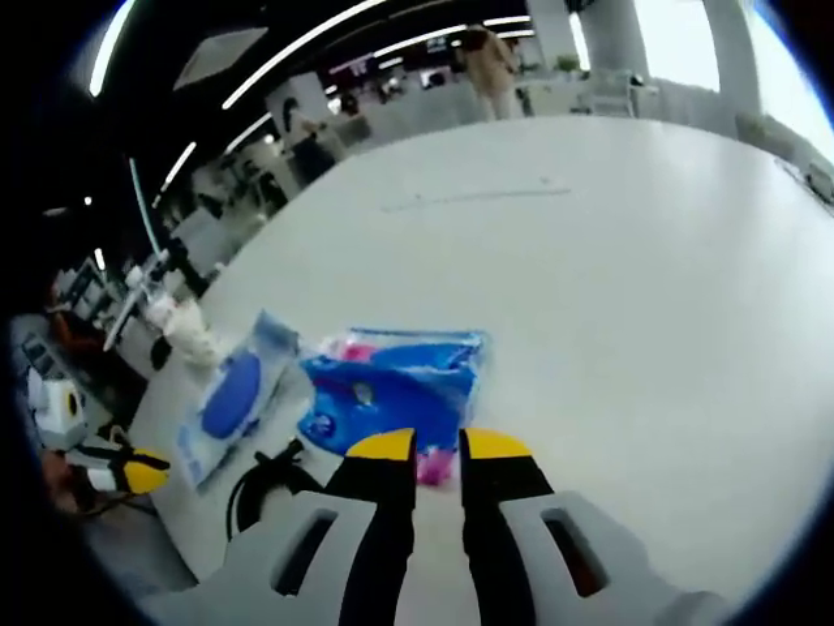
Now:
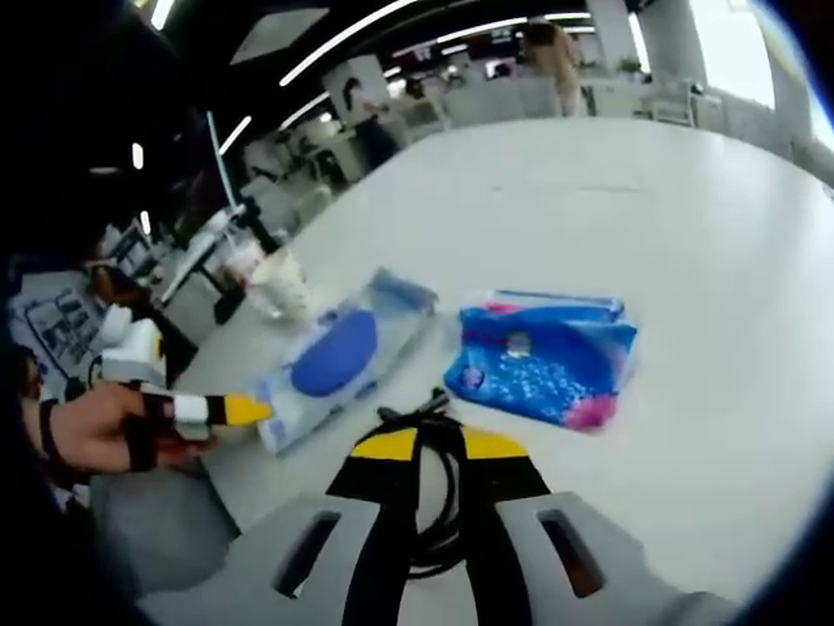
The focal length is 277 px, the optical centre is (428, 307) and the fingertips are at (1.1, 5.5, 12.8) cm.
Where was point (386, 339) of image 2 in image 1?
[265, 382]
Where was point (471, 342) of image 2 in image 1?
[321, 390]
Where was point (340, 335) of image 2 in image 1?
[234, 380]
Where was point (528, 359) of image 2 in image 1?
[371, 407]
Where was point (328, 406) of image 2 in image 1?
[225, 446]
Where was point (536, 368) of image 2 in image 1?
[379, 416]
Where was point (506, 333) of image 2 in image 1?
[350, 381]
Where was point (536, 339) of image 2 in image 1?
[376, 387]
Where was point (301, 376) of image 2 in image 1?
[208, 421]
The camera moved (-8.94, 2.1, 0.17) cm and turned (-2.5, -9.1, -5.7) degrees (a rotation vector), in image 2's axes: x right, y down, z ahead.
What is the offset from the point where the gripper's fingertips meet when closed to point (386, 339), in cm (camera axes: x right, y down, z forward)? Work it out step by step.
In image 1: (265, 382)
Lens distortion: too large to triangulate
Depth by eye ≈ 25.0 cm
Right of the camera = (x - centre x) · depth / focal length = (386 - 428) · 25.0 / 277 = -3.8 cm
Down from the camera = (y - centre y) · depth / focal length = (339 - 307) · 25.0 / 277 = 2.9 cm
Offset = (right, down, depth) - fingertips = (-3.8, 2.9, 25.0) - (1.1, 5.5, 12.8) = (-4.9, -2.6, 12.2) cm
Between the fingers? no
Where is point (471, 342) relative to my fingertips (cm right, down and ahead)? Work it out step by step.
In image 1: (321, 390)
Lens distortion: too large to triangulate
Depth by eye ≈ 21.3 cm
Right of the camera = (x - centre x) · depth / focal length = (471 - 428) · 21.3 / 277 = 3.3 cm
Down from the camera = (y - centre y) · depth / focal length = (342 - 307) · 21.3 / 277 = 2.7 cm
Offset = (right, down, depth) - fingertips = (3.3, 2.7, 21.3) - (1.1, 5.5, 12.8) = (2.2, -2.8, 8.5) cm
Between the fingers? no
